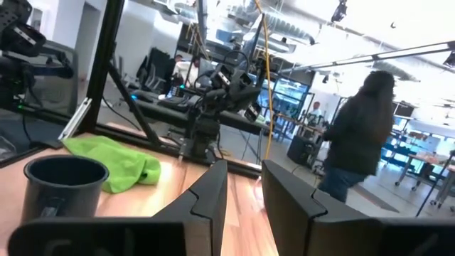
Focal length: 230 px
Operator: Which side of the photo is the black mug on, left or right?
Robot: left
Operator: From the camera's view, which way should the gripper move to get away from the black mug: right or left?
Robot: right
